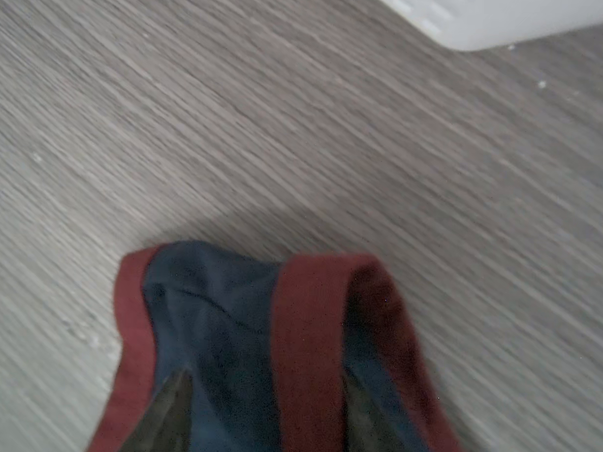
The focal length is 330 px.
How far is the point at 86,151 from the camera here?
122 mm

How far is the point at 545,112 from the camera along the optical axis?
0.393 feet

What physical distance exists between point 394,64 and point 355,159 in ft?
0.111

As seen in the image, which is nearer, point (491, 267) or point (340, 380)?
point (340, 380)

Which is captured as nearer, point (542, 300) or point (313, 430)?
point (313, 430)

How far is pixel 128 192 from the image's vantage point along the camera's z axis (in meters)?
0.122

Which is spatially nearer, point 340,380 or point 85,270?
point 340,380

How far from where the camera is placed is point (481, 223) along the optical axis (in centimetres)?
12.2

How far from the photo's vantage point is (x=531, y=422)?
126 millimetres

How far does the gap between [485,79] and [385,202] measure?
5.1cm

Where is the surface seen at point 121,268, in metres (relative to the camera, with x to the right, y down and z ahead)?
(-0.066, 0.014, 0.113)

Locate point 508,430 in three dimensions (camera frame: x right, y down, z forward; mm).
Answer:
(67, 63, 126)

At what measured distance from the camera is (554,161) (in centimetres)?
12.1

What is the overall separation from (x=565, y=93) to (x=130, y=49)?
0.155m

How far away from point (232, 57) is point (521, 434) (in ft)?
0.519

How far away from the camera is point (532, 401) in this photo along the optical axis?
125 millimetres

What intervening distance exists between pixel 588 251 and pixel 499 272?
0.090ft

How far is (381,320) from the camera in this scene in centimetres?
11.7

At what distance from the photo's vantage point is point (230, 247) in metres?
0.123

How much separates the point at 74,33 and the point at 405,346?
16.8 cm

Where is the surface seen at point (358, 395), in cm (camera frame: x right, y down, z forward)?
(1.3, 3.8, 8.5)
